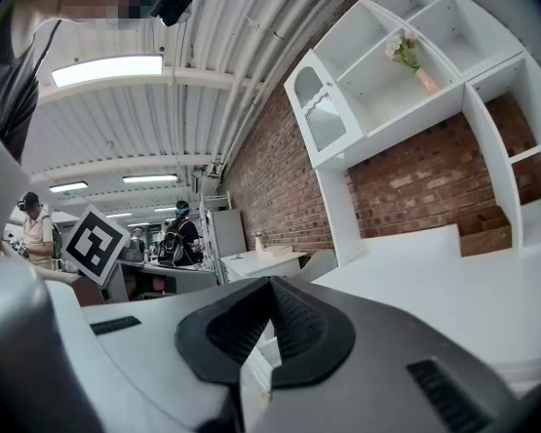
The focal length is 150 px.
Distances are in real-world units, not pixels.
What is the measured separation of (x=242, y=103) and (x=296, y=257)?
1829 millimetres

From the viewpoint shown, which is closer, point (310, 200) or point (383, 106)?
point (383, 106)

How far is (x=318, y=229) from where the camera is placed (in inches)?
46.56

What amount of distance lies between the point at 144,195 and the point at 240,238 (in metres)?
3.604

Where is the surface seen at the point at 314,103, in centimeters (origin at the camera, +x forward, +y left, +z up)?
(62.1, -22.8, 57.6)

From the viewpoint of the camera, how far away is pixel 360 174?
2.620 ft

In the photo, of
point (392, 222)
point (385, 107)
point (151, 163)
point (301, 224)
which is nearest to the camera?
point (385, 107)

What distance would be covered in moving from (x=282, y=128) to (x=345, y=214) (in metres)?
1.124

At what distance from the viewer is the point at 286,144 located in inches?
53.48

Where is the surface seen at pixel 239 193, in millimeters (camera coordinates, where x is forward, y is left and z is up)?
(2713, 587, 427)

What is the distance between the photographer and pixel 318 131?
0.646 m

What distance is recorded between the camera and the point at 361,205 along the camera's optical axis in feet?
2.725

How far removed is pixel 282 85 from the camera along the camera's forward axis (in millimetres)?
1240

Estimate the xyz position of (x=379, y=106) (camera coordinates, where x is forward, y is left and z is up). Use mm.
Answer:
(536, -567, 554)

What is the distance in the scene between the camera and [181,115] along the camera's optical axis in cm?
177.6

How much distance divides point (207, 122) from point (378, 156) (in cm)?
251.0

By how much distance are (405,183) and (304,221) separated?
0.843 metres

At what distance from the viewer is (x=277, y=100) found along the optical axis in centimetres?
135.7

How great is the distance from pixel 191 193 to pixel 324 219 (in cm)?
424.8

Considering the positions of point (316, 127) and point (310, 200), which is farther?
point (310, 200)

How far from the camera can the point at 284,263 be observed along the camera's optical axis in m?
1.196

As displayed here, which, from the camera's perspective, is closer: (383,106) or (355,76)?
(355,76)

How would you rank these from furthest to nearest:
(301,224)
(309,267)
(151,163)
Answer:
(151,163) > (301,224) > (309,267)
